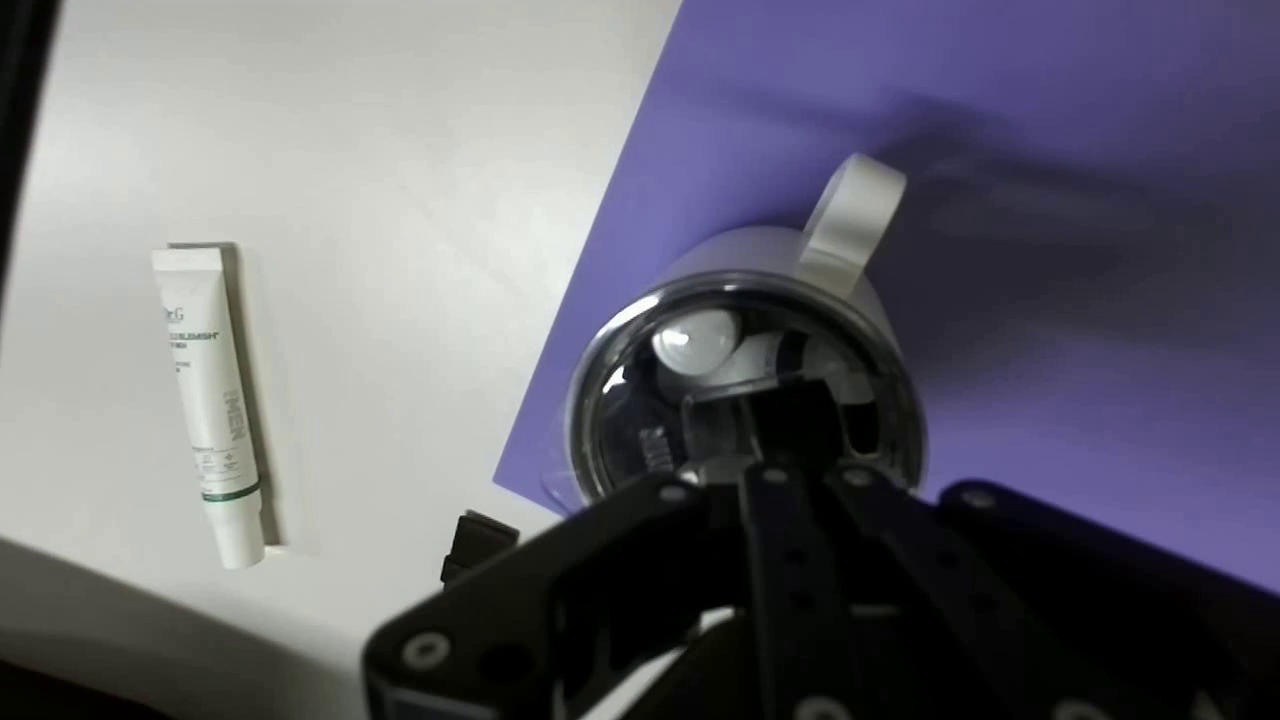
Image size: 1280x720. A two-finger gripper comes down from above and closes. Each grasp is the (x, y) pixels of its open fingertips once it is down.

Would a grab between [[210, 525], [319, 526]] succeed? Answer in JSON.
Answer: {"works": false, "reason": "off_balance"}

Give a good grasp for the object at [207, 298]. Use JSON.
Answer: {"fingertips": [[174, 414], [285, 407]]}

